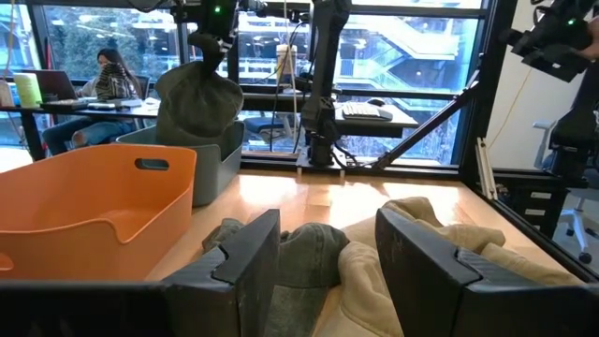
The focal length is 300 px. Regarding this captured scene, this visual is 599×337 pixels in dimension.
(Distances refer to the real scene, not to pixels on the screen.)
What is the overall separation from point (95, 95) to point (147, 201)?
233.4 cm

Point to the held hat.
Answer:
[198, 97]

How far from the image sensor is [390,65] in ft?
10.314

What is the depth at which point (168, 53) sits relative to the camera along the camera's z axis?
3.250 m

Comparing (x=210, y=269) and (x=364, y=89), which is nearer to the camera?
(x=210, y=269)

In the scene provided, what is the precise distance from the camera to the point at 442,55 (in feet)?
9.942

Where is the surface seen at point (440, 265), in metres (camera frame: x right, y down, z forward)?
(0.030, 0.020, 0.066)

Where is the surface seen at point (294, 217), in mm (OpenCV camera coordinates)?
(-14, 81, 540)

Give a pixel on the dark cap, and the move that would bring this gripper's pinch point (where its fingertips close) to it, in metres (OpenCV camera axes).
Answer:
(309, 255), offset (-0.002, 0.073, 0.228)

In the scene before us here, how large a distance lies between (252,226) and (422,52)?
3438 millimetres

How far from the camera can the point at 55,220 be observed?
420mm

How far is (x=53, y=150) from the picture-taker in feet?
7.683

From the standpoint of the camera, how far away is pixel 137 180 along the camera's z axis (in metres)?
0.507

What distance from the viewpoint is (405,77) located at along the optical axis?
124.00 inches

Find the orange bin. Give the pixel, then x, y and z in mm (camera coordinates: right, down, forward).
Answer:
[85,200], at (-340, 45, 472)

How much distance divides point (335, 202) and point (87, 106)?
87.45 inches

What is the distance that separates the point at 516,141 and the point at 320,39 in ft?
8.273

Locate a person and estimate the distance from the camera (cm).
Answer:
(110, 77), 228.4 cm

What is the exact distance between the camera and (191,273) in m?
0.062

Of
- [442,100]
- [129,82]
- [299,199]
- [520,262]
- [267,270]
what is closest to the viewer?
[267,270]

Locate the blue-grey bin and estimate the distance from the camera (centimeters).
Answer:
(217,159), 54.7 centimeters

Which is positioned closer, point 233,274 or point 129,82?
point 233,274
